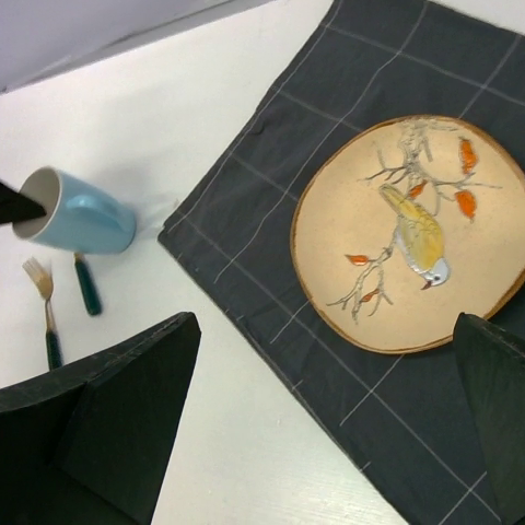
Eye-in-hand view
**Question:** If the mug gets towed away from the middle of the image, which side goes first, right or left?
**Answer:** left

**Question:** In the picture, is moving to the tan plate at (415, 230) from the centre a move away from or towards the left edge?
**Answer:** away from

